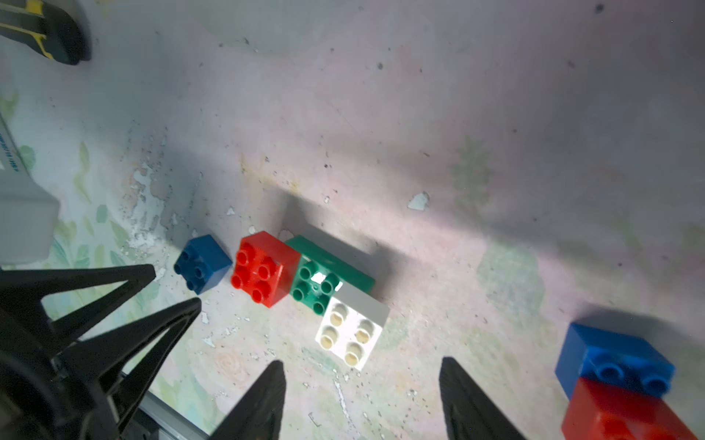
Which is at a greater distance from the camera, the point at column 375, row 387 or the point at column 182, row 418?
The point at column 182, row 418.
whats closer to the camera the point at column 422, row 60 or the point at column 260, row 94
The point at column 422, row 60.
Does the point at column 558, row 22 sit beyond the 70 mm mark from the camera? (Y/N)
Y.
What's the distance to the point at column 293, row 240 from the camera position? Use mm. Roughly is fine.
Roughly 171 mm.
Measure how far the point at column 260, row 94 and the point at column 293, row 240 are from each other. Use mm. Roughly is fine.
Roughly 96 mm.
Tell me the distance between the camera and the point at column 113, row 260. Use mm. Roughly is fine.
Roughly 270 mm.
